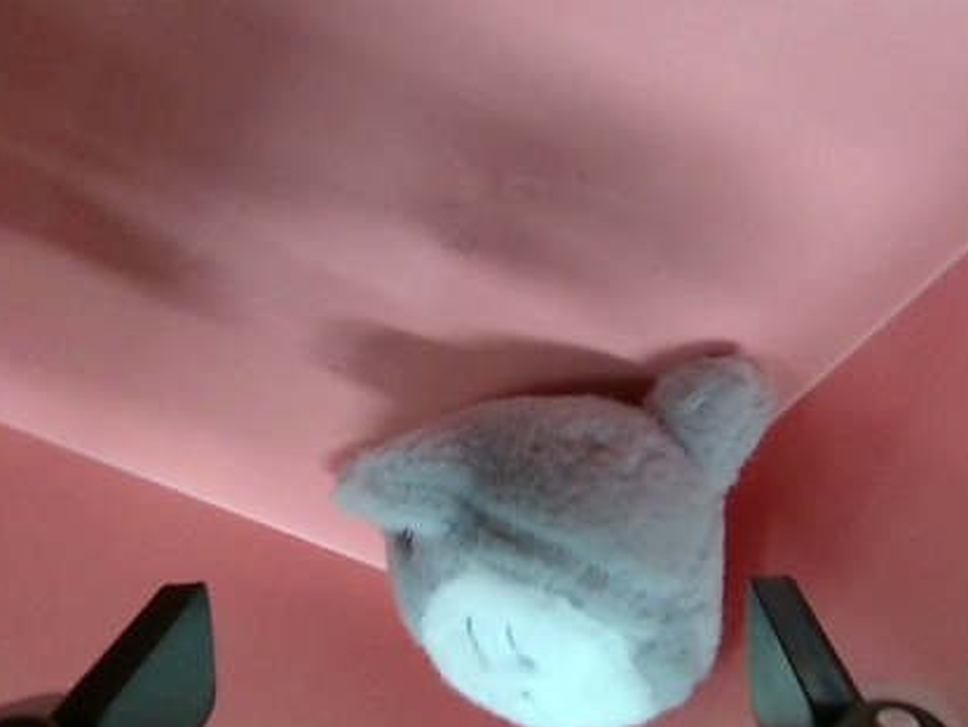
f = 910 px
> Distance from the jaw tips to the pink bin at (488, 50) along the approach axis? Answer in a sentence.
For the fingertips to be even with the pink bin at (488, 50), the arm must advance 3.7 cm.
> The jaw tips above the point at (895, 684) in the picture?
Yes.
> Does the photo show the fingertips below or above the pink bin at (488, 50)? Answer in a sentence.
In the photo, the fingertips are below the pink bin at (488, 50).
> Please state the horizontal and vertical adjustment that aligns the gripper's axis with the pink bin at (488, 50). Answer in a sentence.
The sideways and vertical offset from the gripper's axis to the pink bin at (488, 50) is 0.1 cm right and 10.1 cm up.
